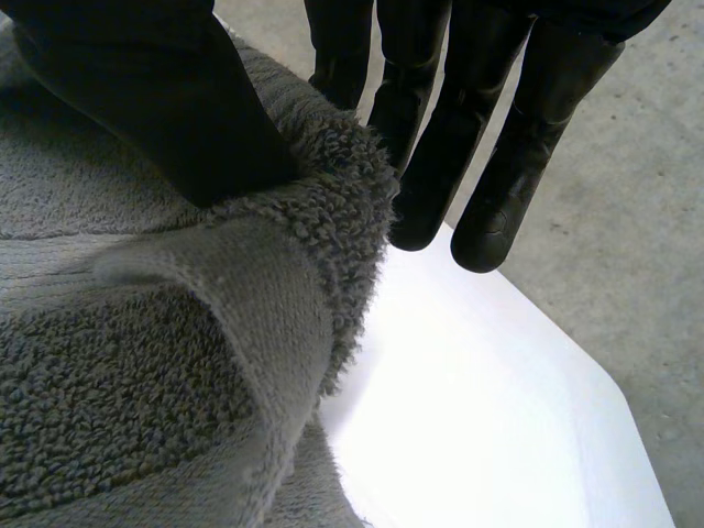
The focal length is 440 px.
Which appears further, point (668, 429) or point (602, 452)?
point (668, 429)

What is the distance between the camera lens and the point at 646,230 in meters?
0.601

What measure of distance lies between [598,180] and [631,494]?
400 mm

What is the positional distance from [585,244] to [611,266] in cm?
4.8

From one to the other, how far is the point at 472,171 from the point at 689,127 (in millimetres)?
277

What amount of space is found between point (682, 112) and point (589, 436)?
0.431 metres

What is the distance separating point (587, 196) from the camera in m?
0.618

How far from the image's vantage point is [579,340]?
0.668 meters

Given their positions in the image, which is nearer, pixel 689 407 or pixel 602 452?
pixel 602 452

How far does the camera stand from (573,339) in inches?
26.38

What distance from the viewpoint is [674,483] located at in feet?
2.191

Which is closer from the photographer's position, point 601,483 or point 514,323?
point 601,483

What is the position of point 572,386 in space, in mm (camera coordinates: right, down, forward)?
(268, 151, 515)

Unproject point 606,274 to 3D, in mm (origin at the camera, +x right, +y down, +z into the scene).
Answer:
(381, 21, 634)

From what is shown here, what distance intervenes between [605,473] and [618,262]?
0.333 metres

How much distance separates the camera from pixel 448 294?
0.500 m

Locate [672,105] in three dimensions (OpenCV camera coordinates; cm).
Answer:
(42.1, -20.2, 55.7)

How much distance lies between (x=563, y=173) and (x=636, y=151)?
92 millimetres

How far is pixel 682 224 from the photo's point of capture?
0.584m

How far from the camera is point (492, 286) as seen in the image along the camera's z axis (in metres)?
0.618

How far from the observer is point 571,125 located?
0.605m
